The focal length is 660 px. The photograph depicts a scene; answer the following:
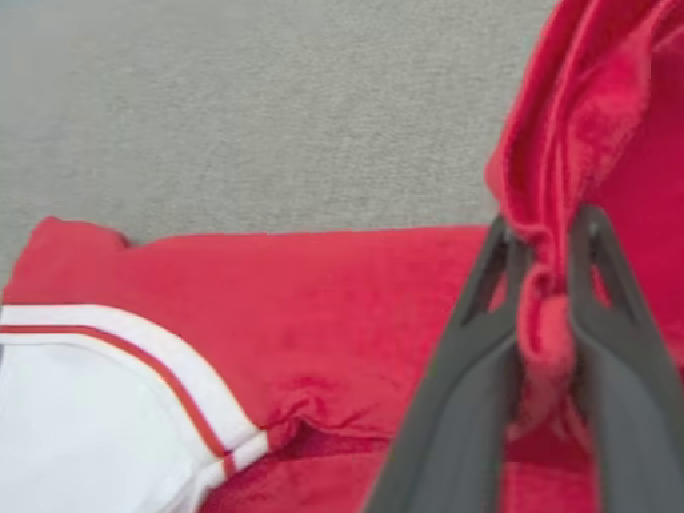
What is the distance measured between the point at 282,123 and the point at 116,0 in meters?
0.26

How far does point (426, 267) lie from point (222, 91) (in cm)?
18.6

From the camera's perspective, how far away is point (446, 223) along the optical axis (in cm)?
25.0

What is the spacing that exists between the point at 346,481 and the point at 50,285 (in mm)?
167

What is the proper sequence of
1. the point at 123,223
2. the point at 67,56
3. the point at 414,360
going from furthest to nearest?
1. the point at 67,56
2. the point at 123,223
3. the point at 414,360

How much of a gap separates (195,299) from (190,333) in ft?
0.05

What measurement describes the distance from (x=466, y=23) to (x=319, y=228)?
12.1 centimetres

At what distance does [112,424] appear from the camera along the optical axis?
0.879 ft

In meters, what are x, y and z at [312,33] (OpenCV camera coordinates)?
(-0.017, -0.119, 0.357)

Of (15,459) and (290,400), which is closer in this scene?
(290,400)

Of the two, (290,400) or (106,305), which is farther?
(106,305)

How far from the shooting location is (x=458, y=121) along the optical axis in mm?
272

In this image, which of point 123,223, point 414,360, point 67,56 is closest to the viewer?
point 414,360

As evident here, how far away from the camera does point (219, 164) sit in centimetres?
33.5

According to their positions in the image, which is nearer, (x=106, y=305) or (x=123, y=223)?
(x=106, y=305)

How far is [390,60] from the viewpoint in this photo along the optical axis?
0.32 metres

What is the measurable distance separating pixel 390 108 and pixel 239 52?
12.4 cm

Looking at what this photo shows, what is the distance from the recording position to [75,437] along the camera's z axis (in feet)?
0.90

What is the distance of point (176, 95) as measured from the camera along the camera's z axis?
38.7 cm

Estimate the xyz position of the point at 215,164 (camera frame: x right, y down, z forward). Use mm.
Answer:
(-59, -45, 336)

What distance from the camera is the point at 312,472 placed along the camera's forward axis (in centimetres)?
22.6

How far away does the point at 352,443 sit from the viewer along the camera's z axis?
0.22 meters

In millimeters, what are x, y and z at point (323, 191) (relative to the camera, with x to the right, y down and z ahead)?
(-8, -28, 291)
